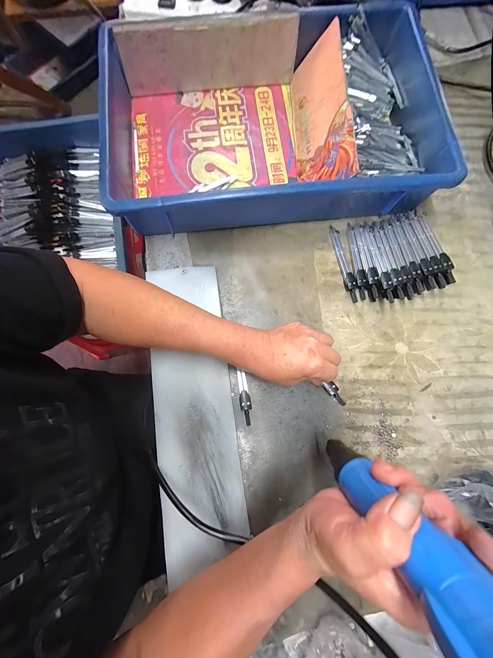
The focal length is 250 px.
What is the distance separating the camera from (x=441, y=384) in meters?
0.33

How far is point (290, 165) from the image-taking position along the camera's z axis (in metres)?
0.39

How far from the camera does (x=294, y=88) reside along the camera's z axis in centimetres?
41.6

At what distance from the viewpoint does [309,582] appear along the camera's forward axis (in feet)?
0.56

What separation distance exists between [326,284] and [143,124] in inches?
14.41

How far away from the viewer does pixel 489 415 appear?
31.8 centimetres

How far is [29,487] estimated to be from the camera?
167 mm

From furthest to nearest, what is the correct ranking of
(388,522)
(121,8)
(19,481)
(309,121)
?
(121,8) > (309,121) > (19,481) > (388,522)

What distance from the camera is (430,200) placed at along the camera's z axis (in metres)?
0.39

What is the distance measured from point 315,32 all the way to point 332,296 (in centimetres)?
36.1

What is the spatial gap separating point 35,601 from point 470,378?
46.7 cm

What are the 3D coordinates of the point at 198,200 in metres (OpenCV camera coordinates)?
(-0.054, -0.142, 0.288)

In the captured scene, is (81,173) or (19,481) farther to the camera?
(81,173)

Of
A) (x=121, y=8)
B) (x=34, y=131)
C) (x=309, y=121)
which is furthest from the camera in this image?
(x=34, y=131)

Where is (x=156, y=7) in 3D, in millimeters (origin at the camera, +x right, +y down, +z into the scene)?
(-148, -515, 431)

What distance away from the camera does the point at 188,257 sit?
0.35 metres

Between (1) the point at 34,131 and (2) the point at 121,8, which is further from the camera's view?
(1) the point at 34,131

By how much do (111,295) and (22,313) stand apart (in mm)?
71

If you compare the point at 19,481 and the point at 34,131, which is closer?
the point at 19,481

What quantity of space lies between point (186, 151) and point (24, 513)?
17.78 inches

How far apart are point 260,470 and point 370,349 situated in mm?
207

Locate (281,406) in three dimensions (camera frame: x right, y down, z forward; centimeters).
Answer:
(4.2, 9.8, 31.1)

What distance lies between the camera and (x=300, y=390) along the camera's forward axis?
1.039 feet
